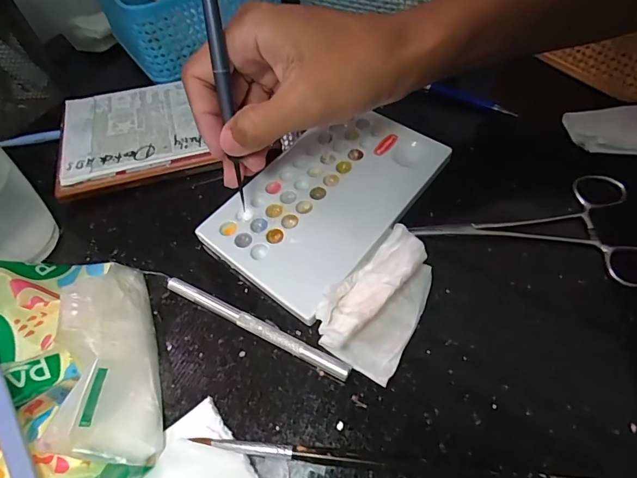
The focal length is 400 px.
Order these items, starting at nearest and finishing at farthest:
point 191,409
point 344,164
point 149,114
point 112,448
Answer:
point 112,448 → point 191,409 → point 344,164 → point 149,114

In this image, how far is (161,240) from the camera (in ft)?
0.86

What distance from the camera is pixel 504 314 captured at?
0.732ft

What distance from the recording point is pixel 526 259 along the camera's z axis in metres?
0.24

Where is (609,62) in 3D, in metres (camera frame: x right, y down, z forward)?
(0.230, -0.139, 0.319)

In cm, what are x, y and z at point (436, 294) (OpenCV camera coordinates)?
(6.7, 3.2, 23.0)

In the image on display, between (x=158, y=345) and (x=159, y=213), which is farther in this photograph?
(x=159, y=213)

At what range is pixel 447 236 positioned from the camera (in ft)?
0.81

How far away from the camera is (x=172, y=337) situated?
0.745 ft

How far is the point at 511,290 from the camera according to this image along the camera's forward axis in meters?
0.23

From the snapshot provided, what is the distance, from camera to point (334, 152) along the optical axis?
280 mm

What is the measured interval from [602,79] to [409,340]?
285 mm

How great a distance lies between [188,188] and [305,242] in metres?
0.10

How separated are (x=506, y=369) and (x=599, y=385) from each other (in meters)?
0.04

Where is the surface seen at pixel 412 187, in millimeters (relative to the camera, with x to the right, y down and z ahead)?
(60, -33, 260)

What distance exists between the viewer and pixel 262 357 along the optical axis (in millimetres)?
217

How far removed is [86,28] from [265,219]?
307mm

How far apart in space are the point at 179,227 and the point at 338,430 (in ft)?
0.53

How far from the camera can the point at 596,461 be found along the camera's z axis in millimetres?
182

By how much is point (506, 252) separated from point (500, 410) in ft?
0.30

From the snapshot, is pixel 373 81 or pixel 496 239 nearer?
pixel 373 81

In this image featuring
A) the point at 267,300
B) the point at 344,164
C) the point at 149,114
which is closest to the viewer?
the point at 267,300

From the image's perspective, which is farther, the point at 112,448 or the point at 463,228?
the point at 463,228
